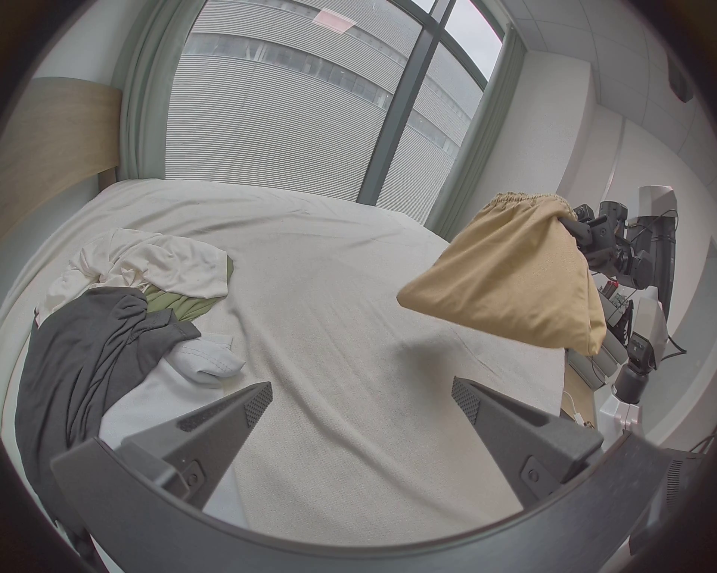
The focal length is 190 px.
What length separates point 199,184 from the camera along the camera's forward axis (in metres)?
0.674

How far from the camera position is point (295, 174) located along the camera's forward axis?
108.1cm

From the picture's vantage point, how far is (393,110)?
107.1 centimetres

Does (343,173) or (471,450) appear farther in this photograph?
(343,173)

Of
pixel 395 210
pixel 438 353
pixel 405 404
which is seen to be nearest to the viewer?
pixel 405 404

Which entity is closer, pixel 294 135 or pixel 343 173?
pixel 294 135

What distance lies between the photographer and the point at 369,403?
0.219 metres

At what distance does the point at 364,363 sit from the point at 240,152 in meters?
1.233

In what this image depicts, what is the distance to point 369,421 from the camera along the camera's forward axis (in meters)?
0.200

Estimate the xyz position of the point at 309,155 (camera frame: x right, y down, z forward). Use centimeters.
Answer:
(-30.1, -83.3, 105.5)

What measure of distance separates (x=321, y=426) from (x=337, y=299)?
22.2 cm

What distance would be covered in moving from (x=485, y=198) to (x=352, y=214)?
155.6cm

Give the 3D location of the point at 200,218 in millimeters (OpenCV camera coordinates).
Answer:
(-427, -186, 420)

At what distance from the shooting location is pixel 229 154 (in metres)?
0.817

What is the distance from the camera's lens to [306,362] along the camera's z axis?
23.9 centimetres

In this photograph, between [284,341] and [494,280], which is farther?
[284,341]

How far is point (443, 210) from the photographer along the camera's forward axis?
65.52 inches

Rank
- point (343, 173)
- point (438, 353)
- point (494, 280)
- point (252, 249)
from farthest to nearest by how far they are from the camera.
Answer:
point (343, 173), point (252, 249), point (438, 353), point (494, 280)

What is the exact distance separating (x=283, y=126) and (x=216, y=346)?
1.242 meters

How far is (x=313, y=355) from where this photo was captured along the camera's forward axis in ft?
0.822

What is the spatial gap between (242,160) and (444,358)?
1295 millimetres

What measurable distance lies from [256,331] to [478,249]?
1.040ft

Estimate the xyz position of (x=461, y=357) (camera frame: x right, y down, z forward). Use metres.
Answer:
(0.204, 0.138, 0.338)
